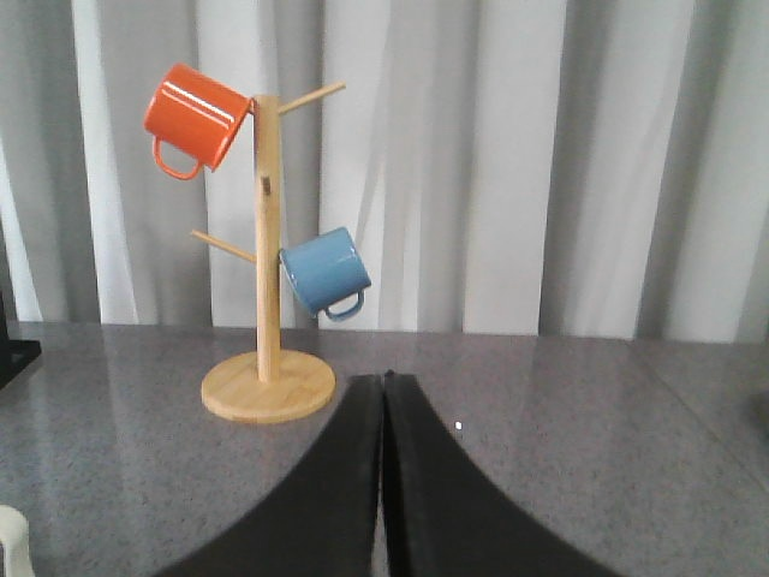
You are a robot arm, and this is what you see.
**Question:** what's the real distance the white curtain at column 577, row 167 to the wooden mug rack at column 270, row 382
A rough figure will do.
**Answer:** About 43 centimeters

